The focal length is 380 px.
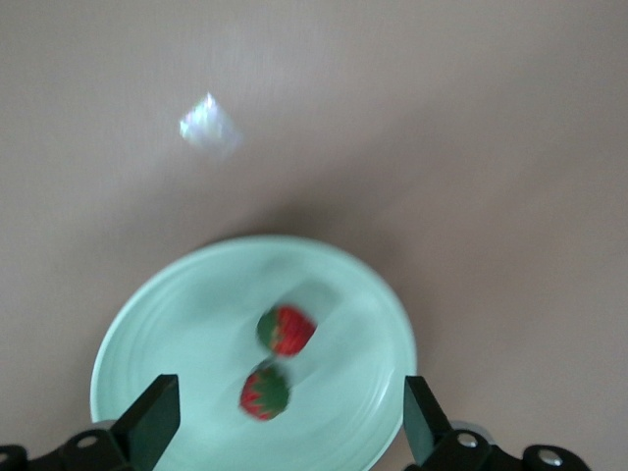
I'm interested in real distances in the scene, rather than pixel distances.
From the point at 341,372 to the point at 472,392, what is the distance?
0.383 ft

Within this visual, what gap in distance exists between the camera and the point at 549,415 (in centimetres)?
32.1

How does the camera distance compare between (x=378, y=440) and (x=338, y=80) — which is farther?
(x=378, y=440)

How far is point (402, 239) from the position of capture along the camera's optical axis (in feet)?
0.841

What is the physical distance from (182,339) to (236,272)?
0.055 metres

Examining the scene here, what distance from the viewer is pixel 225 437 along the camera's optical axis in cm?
25.4

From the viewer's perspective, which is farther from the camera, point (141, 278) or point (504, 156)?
point (504, 156)

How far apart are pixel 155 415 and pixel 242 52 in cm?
18.4

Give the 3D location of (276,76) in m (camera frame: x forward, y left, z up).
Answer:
(0.217, 0.023, 0.094)

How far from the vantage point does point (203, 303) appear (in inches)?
9.05

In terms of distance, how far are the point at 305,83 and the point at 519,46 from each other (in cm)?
14.3

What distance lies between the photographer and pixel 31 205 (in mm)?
206

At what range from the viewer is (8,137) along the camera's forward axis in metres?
0.197

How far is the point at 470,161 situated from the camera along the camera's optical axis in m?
0.254

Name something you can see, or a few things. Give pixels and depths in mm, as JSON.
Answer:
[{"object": "plate", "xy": [177, 324], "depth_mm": 229}]

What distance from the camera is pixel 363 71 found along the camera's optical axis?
0.226m

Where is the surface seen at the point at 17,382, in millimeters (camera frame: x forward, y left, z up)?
(226, 179, -85)
